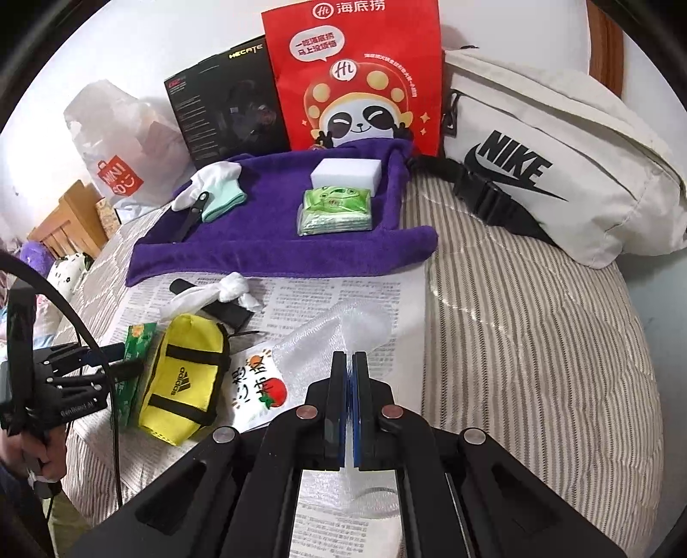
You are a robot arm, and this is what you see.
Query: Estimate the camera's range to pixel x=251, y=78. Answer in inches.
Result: Roughly 11 in from the viewpoint.
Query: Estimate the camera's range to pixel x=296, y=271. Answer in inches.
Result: Roughly 9 in from the viewpoint.
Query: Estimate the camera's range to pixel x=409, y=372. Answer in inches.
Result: Roughly 7 in from the viewpoint.
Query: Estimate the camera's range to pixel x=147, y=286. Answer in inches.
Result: Roughly 11 in from the viewpoint.
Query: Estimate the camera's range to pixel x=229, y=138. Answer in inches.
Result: Roughly 14 in from the viewpoint.
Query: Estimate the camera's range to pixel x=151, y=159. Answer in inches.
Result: Roughly 13 in from the viewpoint.
